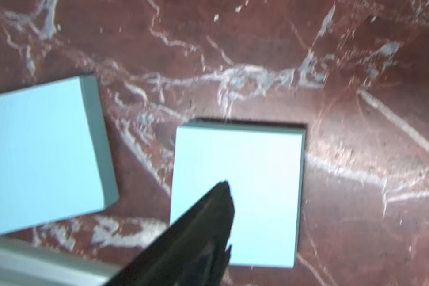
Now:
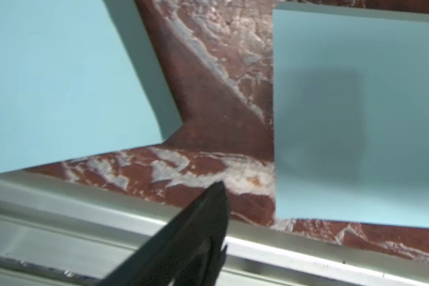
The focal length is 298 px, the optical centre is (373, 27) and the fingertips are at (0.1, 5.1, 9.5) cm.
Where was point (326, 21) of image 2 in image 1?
[209, 132]
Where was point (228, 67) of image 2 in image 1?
[152, 160]
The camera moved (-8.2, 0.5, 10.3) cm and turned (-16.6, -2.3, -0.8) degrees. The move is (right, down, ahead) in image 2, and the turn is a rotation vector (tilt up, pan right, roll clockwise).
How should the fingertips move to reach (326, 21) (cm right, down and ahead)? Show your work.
Same point in image 1: (209, 132)
Lens distortion: small
Corrected for the turn = (209, 132) rotated by (16.6, 2.3, 0.8) degrees = (232, 38)
Parallax in x = 232 - 326 = -94 px
Pixels from centre = 232 - 373 = -141 px
Depth = (focal length · move right - pixels from centre · move ahead) / parallax = (298 · (-8.2) - (-141) · 10.3) / (-94) = (-2443.6 - (-1452.3)) / (-94) = -991.3 / (-94) = 10.5 cm
Right of the camera = (x - centre x) · depth / focal length = (326 - 373) · 10.5 / 298 = -1.7 cm
Down from the camera = (y - centre y) · depth / focal length = (21 - 27) · 10.5 / 298 = -0.2 cm
From the fingertips = (right, down, depth) - fingertips = (-1.7, -0.2, 10.5) - (0.1, 5.1, 9.5) = (-1.8, -5.3, 1.0) cm
Would closing now pinch that exact spot? no
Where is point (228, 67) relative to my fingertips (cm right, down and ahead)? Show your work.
Same point in image 1: (152, 160)
Lens distortion: small
Corrected for the turn = (152, 160) rotated by (16.6, 2.3, 0.8) degrees = (185, 61)
Parallax in x = 185 - 228 = -43 px
Pixels from centre = 185 - 373 = -188 px
Depth = (focal length · move right - pixels from centre · move ahead) / parallax = (298 · (-8.2) - (-188) · 10.3) / (-43) = (-2443.6 - (-1936.4)) / (-43) = -507.2 / (-43) = 11.8 cm
Right of the camera = (x - centre x) · depth / focal length = (228 - 373) · 11.8 / 298 = -5.7 cm
Down from the camera = (y - centre y) · depth / focal length = (67 - 27) · 11.8 / 298 = 1.6 cm
From the fingertips = (right, down, depth) - fingertips = (-5.7, 1.6, 11.8) - (0.1, 5.1, 9.5) = (-5.8, -3.5, 2.3) cm
Would closing now pinch that exact spot? no
